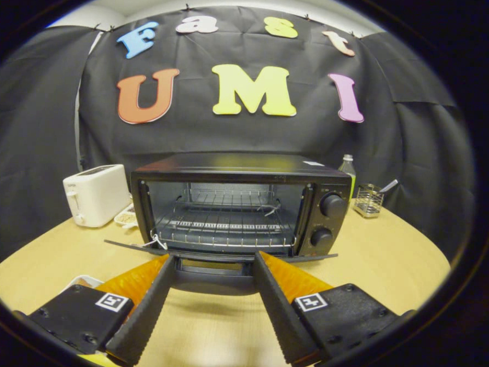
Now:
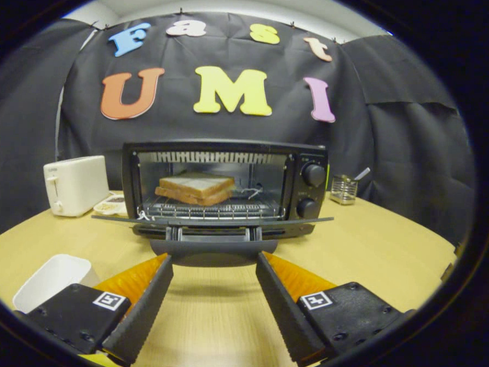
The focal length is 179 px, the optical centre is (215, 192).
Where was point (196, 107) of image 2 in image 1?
[215, 109]
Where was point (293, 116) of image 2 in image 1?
[319, 115]
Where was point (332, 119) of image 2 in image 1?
[360, 119]
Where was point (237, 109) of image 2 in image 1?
[259, 109]
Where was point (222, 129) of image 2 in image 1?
[244, 131]
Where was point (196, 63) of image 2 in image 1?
[212, 62]
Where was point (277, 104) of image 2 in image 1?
[302, 103]
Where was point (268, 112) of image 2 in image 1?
[292, 112]
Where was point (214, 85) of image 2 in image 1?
[233, 84]
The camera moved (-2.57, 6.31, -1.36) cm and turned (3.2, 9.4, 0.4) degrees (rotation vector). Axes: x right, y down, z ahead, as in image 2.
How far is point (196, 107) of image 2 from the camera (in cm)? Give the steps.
Same point in image 1: (215, 109)
Lens distortion: too large to triangulate
Depth ≈ 66.0 cm
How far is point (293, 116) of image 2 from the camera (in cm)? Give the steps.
Same point in image 1: (319, 115)
Lens distortion: too large to triangulate
Depth ≈ 69.5 cm
